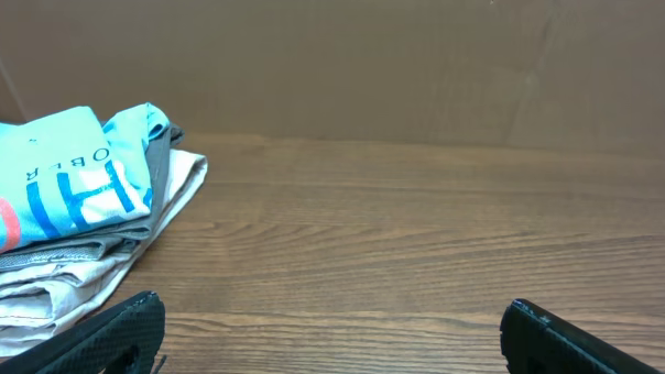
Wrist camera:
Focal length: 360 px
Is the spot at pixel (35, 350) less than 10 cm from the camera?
Yes
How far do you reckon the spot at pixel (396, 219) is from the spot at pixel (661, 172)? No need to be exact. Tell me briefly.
~52 cm
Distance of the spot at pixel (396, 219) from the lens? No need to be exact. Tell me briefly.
Maybe 42 cm.
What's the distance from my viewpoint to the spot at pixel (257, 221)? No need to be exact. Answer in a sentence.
Its depth is about 40 cm.
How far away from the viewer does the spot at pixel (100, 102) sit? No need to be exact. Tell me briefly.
Depth: 56 cm.
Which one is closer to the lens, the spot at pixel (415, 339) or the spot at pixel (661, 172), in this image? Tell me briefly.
the spot at pixel (415, 339)
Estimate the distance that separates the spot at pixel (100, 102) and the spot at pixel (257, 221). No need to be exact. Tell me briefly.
Looks like 37 cm.
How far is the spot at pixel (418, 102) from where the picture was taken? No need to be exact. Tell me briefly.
About 59 cm from the camera.
